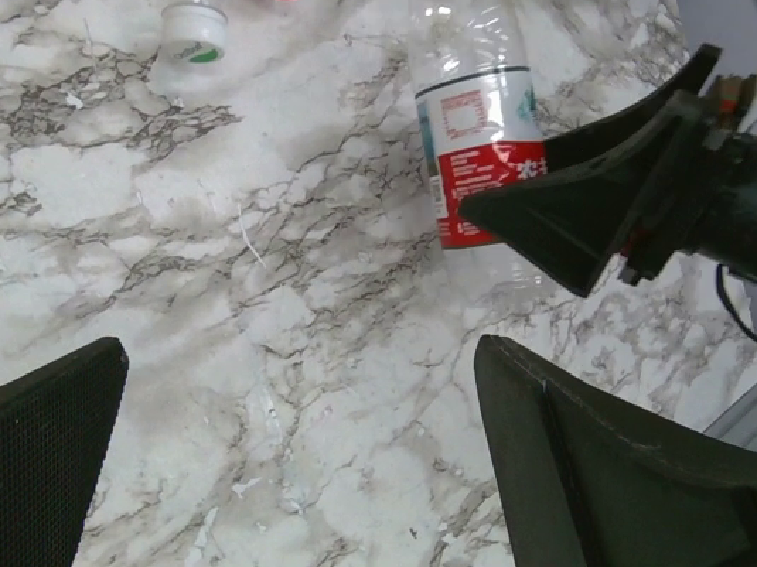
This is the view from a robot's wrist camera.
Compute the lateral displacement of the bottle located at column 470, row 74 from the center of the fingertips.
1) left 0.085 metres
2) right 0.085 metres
2) right 0.085 metres
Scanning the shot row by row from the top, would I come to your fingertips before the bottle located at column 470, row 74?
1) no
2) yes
1) no
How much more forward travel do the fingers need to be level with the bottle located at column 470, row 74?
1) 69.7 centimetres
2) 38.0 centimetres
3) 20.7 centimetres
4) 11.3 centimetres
3) 20.7 centimetres
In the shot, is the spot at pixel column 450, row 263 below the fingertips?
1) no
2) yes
1) no
